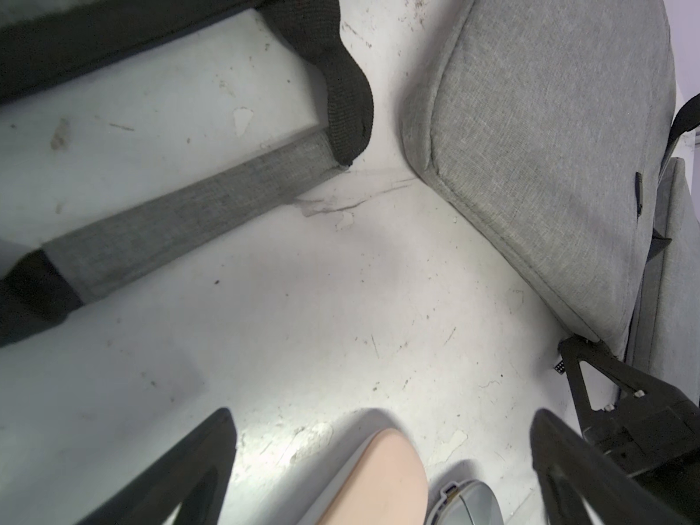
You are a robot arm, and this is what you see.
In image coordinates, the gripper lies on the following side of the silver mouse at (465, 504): left.
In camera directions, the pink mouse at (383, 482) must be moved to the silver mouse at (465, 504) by 0.047 m to the right, 0.041 m down and 0.041 m forward.
